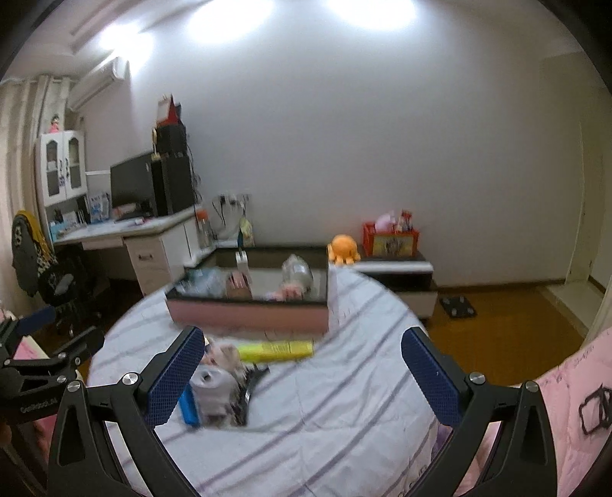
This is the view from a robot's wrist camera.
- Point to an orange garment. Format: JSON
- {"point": null}
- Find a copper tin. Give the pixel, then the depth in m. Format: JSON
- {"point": null, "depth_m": null}
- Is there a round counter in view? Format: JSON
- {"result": true}
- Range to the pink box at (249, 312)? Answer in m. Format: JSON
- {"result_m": 0.339}
